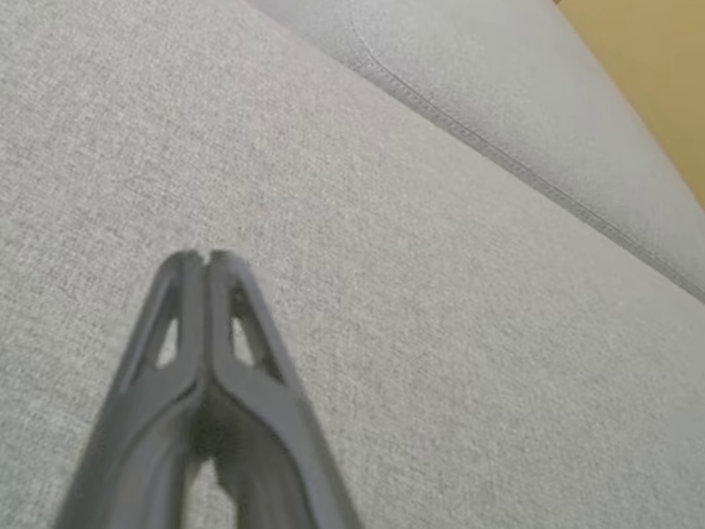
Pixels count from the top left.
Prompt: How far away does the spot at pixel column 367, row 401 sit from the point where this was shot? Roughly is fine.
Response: 22 cm

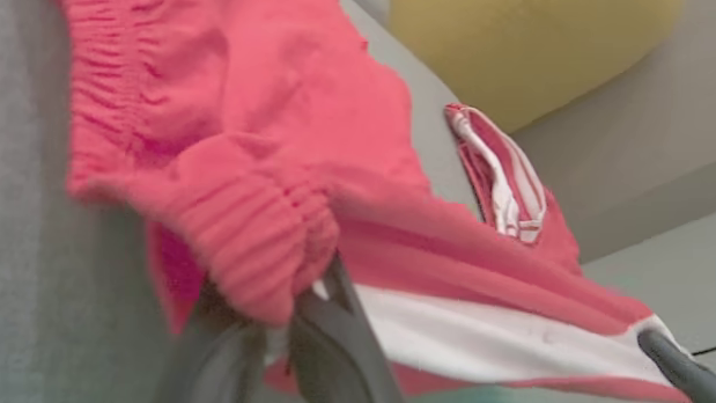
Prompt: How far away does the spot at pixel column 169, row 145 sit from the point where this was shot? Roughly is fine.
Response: 15 cm

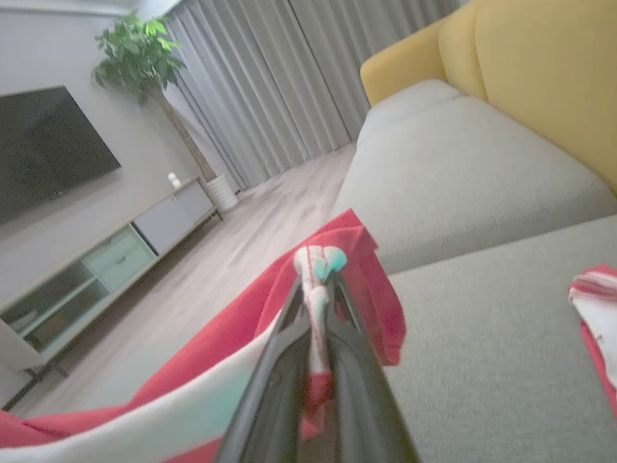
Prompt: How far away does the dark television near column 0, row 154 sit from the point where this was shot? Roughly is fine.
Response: 194 cm

